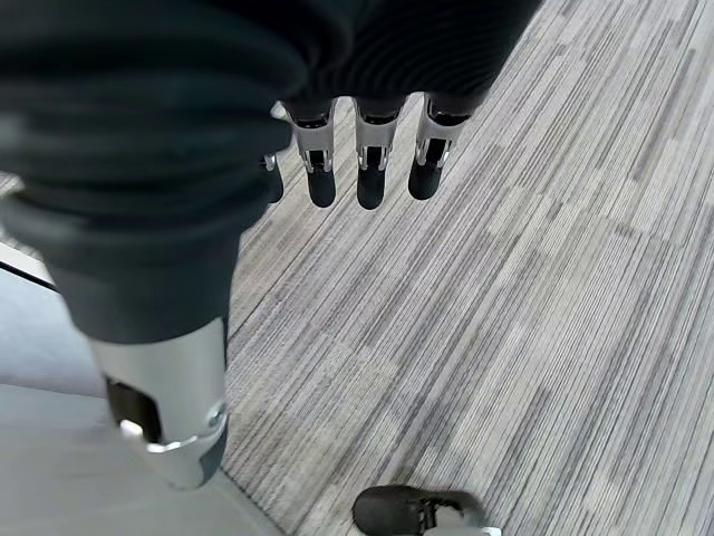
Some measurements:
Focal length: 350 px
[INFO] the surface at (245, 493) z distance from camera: 52.5 cm.
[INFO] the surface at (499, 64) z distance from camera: 8.1 cm.
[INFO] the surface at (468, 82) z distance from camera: 7.5 cm.
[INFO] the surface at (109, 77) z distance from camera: 3.8 cm.
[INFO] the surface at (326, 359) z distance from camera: 58.4 cm.
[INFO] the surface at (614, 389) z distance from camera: 51.4 cm.
